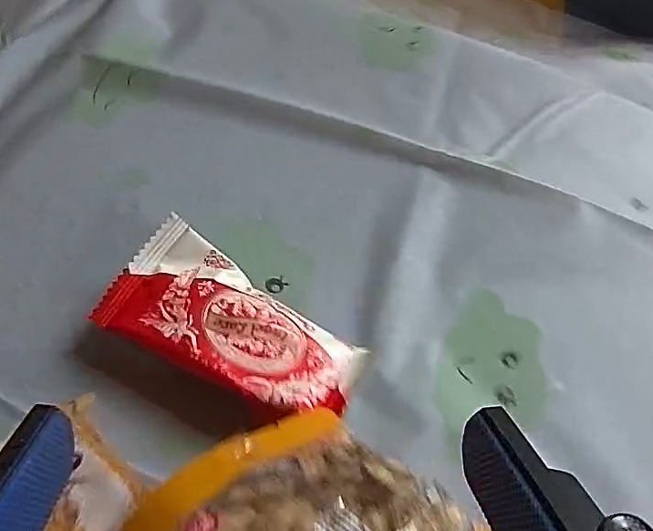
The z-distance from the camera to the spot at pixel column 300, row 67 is 0.269 meters.
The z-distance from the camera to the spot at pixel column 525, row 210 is 0.233 meters.
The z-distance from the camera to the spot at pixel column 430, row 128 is 0.253 meters.
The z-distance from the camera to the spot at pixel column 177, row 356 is 0.174 meters.
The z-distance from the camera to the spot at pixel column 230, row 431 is 0.177 meters.
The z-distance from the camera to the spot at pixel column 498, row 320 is 0.208 meters.
